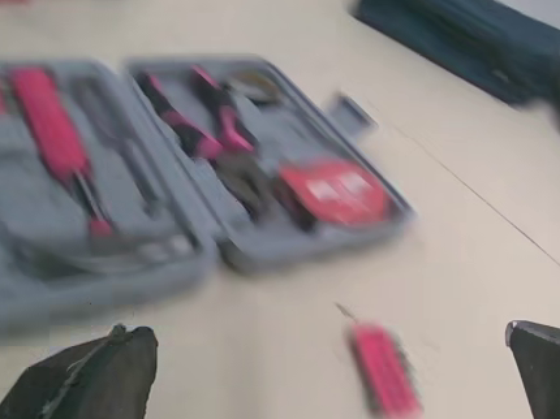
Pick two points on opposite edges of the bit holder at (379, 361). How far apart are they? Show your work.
Actual size ~ 2.5 cm
Opposite edges: (357, 369), (403, 354)
Size in pixels = sqrt((403 - 357)**2 + (369 - 354)**2) = 48 px
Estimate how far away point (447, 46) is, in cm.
56.5
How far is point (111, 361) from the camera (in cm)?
7.5
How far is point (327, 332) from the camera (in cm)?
26.0
